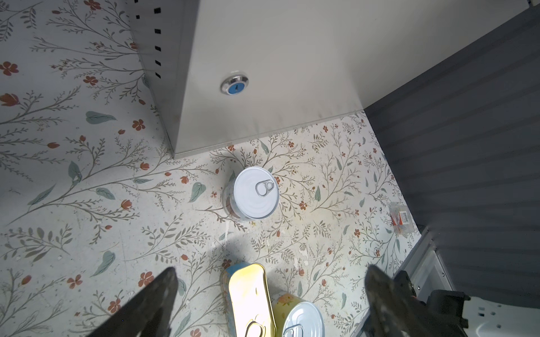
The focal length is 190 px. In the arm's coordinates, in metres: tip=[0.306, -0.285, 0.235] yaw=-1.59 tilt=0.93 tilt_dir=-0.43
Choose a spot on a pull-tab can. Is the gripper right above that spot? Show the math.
Pull-tab can: at (250, 197)
Going straight down, the gripper lands at: (196, 256)
Offset right in the picture ≈ 0.057 m
Offset up in the picture ≈ 0.075 m
Picture right, in the arm's axes = (cos(yaw), sin(yaw)) = (cos(-1.59), sin(-1.59)) = (-0.019, -1.000)
Picture up, in the arm's axes = (-sin(yaw), cos(yaw)) = (1.000, -0.019)
Move = offset right × picture right + offset up × picture up = 0.057 × (-0.019, -1.000) + 0.075 × (1.000, -0.019) = (0.074, -0.058) m
Target = tip + move = (0.306, -0.285) + (0.074, -0.058) = (0.380, -0.343) m
Length of the move = √(0.074² + (-0.058)²) = 0.094 m
Lined up (within 0.02 m)? 0.094 ≥ 0.02, so no
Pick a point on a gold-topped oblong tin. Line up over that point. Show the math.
Gold-topped oblong tin: at (244, 287)
Going straight down, the gripper lands at: (196, 256)
Offset right in the picture ≈ 0.059 m
Offset up in the picture ≈ -0.034 m
Picture right, in the arm's axes = (cos(yaw), sin(yaw)) = (cos(-1.59), sin(-1.59)) = (-0.019, -1.000)
Picture up, in the arm's axes = (-sin(yaw), cos(yaw)) = (1.000, -0.019)
Move = offset right × picture right + offset up × picture up = 0.059 × (-0.019, -1.000) + (-0.034) × (1.000, -0.019) = (-0.035, -0.058) m
Target = tip + move = (0.306, -0.285) + (-0.035, -0.058) = (0.271, -0.343) m
Length of the move = √((-0.035)² + (-0.058)²) = 0.068 m
Lined up to begin with (within 0.02 m)? 0.068 ≥ 0.02, so no
